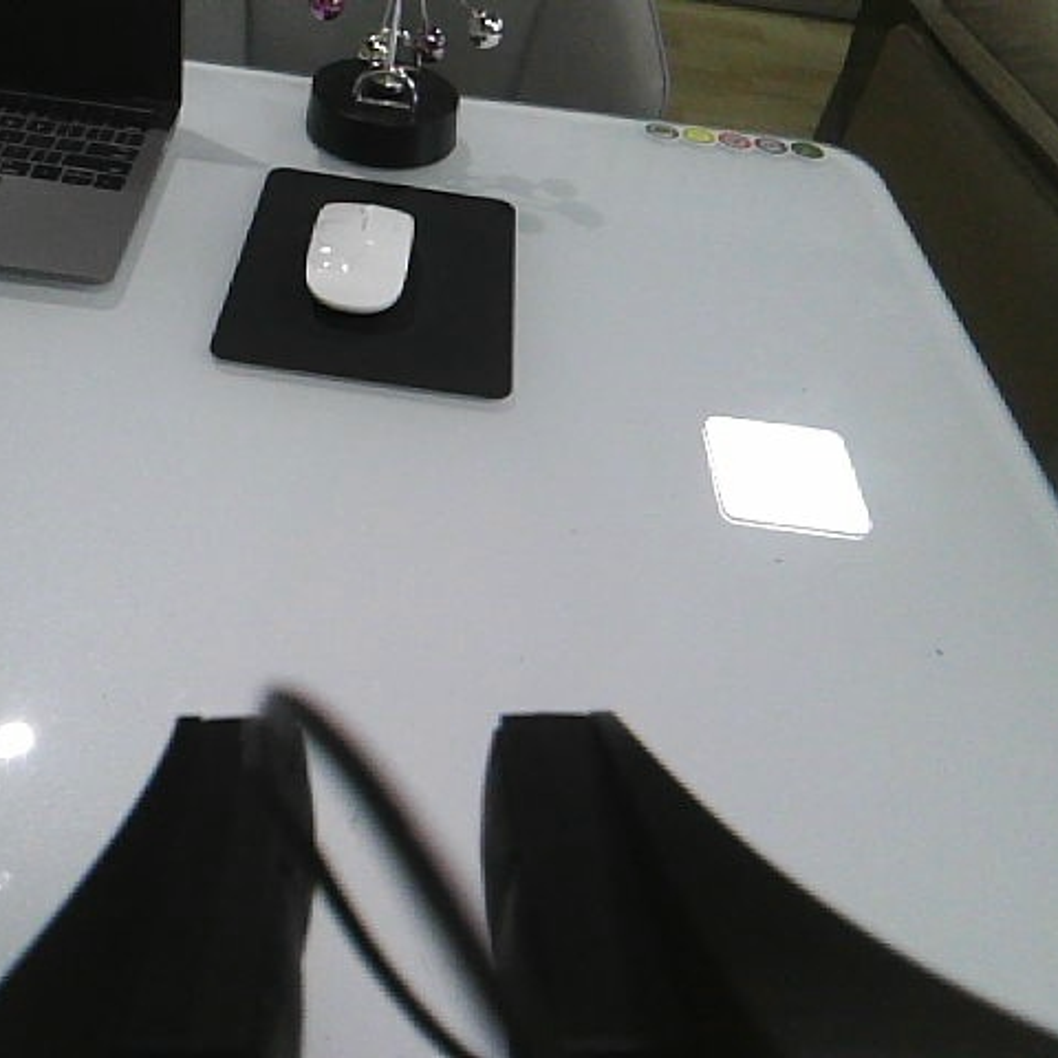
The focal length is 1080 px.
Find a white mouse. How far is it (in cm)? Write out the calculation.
Location: (362, 241)
Opposite edges: (310, 249), (406, 265)
Size in pixels = sqrt((406 - 310)^2 + (265 - 249)^2) = 97 px
Real size ≈ 5.5 cm
Distance = focal length * real size / size in pixels = 1080 * 5.5 / 97 = 61.2 cm
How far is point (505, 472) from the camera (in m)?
0.538
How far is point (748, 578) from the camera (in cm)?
50.5
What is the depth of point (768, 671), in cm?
46.7
